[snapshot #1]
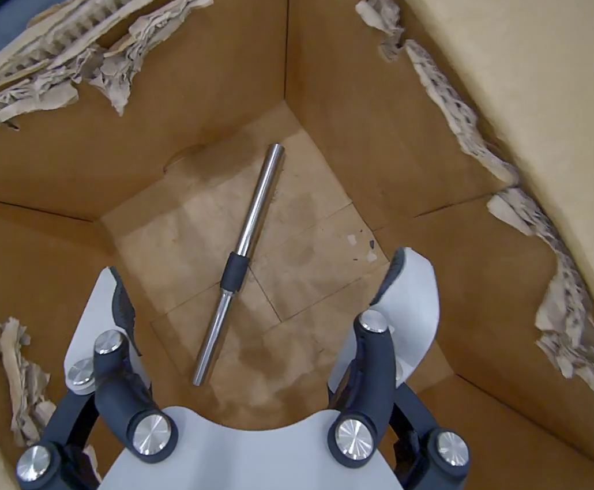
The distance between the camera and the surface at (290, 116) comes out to 25 centimeters.
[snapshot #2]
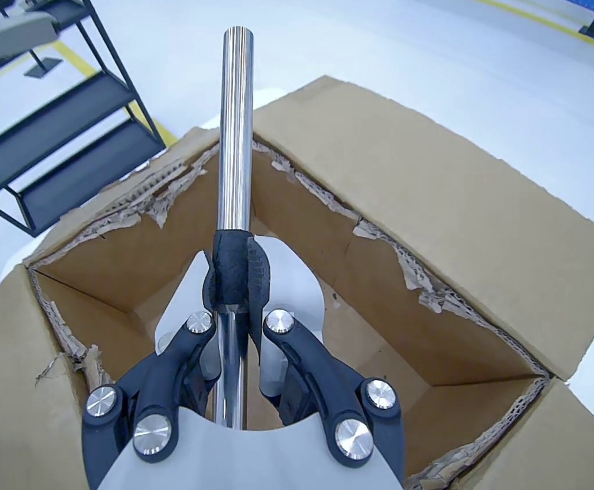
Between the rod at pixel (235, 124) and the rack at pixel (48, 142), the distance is 137 centimeters.
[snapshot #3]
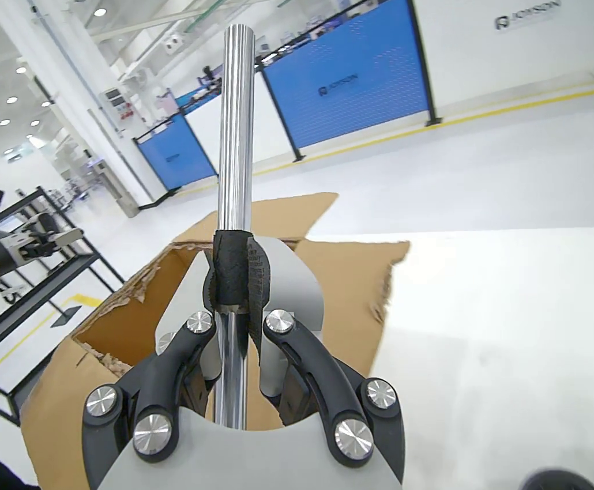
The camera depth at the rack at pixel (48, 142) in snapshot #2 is 101 centimeters.
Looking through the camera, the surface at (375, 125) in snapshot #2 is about 25 centimeters away.
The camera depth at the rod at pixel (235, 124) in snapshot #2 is 14 centimeters.
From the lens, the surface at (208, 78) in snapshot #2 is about 171 centimeters away.
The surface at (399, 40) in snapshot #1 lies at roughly 11 centimeters from the camera.
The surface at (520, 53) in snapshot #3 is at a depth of 211 centimeters.
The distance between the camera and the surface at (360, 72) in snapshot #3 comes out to 260 centimeters.
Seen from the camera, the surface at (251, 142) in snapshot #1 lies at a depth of 25 centimeters.
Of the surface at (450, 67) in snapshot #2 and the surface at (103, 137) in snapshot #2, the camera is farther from the surface at (450, 67) in snapshot #2.
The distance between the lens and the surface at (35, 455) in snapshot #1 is 6 centimeters.
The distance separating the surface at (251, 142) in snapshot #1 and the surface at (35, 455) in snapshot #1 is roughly 24 centimeters.
